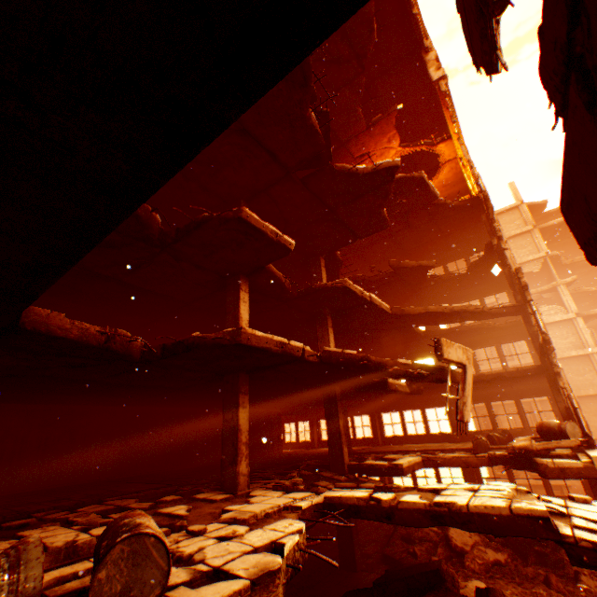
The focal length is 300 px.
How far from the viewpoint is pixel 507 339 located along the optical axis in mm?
17031

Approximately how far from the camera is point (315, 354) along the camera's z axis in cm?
713

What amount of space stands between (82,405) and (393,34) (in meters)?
20.9

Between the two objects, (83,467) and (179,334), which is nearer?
(83,467)

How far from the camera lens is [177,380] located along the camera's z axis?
8445mm

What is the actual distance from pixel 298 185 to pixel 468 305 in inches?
349

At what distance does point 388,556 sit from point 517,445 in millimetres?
5512

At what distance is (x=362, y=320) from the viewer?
45.9 feet

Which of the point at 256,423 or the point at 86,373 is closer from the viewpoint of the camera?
the point at 86,373

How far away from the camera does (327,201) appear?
10.9m

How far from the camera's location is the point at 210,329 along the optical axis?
1362 cm

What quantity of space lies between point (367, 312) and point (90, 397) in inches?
427

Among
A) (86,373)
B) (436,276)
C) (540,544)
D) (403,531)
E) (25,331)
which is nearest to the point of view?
(25,331)

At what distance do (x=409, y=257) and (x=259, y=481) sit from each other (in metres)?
17.3

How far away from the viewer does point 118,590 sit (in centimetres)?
218

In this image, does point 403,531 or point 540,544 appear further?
point 403,531

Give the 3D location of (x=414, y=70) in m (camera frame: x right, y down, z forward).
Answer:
(5.99, -11.77, 15.41)

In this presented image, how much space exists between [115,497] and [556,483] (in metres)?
30.9

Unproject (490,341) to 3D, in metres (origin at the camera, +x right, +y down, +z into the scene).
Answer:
(11.25, 2.55, 17.52)

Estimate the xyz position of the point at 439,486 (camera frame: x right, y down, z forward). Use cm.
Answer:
(276, 367, 583)

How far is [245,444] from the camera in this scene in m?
7.46

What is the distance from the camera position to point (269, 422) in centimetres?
1892

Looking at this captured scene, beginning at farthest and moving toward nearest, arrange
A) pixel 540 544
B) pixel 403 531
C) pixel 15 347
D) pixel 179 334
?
pixel 179 334
pixel 403 531
pixel 540 544
pixel 15 347
